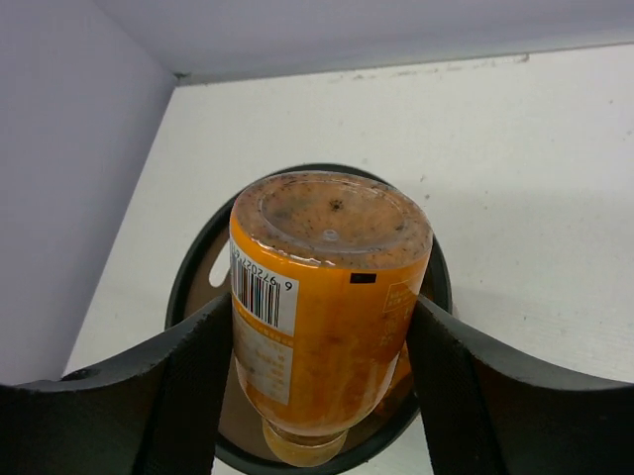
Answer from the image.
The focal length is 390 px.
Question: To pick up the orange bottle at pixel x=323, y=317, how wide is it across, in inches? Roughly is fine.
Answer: 2 in

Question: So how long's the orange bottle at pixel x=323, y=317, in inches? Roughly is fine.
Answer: 4 in

